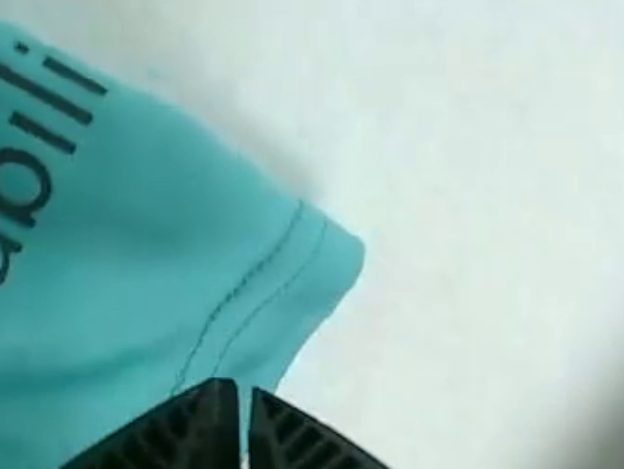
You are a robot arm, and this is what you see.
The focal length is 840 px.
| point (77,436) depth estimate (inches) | 6.6 |
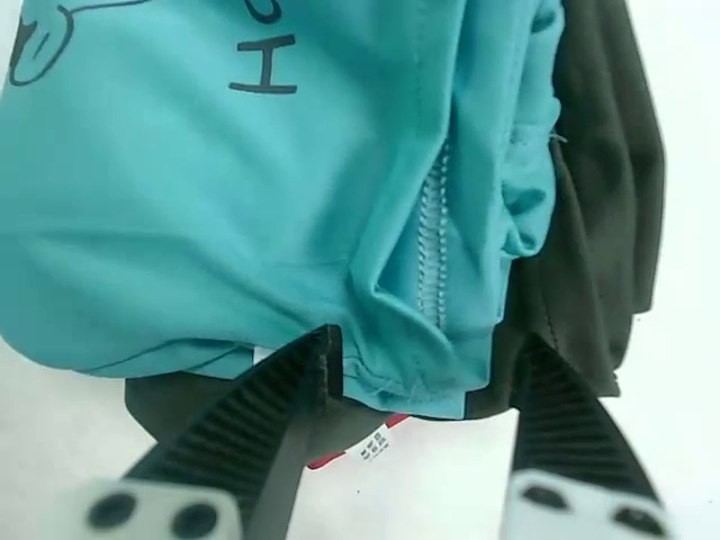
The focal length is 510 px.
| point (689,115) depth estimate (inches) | 7.7 |
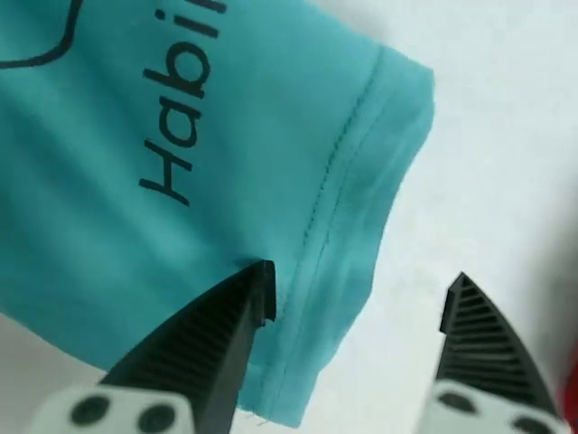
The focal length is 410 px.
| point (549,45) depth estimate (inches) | 5.3 |
